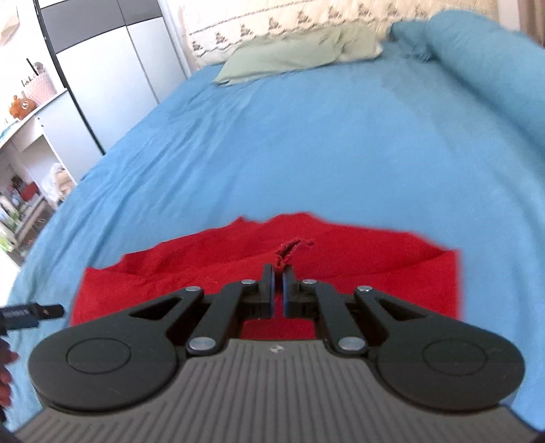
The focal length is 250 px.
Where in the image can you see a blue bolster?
[477,51]

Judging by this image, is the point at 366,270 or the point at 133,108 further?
the point at 133,108

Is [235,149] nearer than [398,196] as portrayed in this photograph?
No

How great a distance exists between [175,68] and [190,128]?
2.993 ft

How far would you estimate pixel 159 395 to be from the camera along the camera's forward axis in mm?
39

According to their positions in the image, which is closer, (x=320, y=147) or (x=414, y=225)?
(x=414, y=225)

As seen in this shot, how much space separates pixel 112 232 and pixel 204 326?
0.483 metres

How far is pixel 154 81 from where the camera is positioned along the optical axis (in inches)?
42.94

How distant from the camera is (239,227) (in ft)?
1.164

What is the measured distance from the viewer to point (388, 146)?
40.1cm

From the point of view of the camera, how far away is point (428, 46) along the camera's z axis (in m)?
0.613

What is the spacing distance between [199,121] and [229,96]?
0.529ft

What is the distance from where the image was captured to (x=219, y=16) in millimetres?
967

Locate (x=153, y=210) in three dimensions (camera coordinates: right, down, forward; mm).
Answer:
(-233, -15, 441)

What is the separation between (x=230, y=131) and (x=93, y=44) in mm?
909

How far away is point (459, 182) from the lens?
0.305m

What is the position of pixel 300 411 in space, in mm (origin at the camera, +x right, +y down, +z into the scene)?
(5, 37, 38)

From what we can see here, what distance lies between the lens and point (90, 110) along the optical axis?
0.759m
